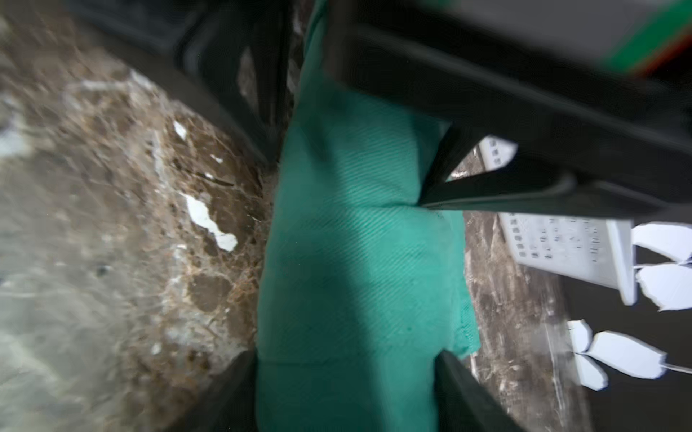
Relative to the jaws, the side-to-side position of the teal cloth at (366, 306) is 0.7 cm right.
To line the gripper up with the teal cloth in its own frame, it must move 3.0 cm up.
